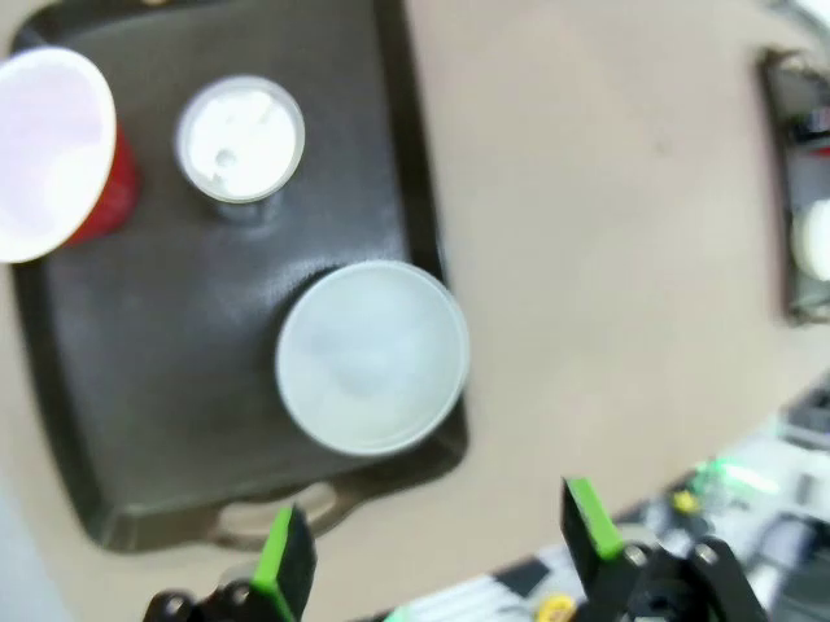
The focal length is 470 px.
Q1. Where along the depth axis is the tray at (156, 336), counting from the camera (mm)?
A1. around 271 millimetres

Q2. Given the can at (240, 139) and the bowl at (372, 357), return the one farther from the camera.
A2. the bowl

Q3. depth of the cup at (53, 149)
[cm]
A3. around 15.3 centimetres

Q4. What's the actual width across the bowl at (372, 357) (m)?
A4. around 0.118 metres

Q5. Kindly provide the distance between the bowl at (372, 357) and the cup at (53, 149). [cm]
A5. around 22.8 centimetres

